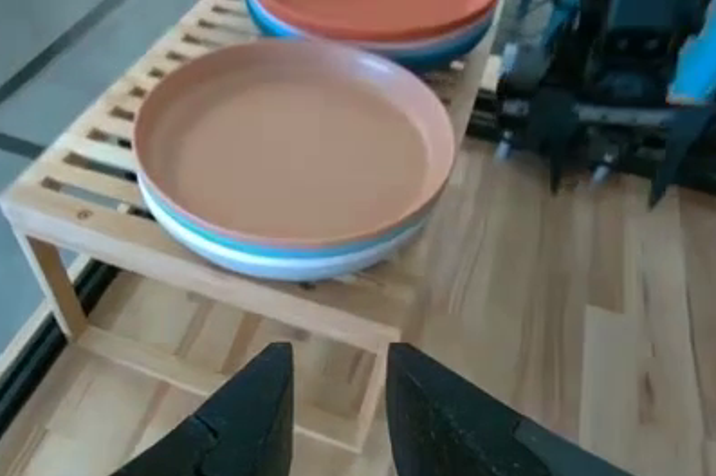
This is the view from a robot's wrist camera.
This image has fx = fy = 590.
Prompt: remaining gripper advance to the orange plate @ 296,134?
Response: 0.28 metres.

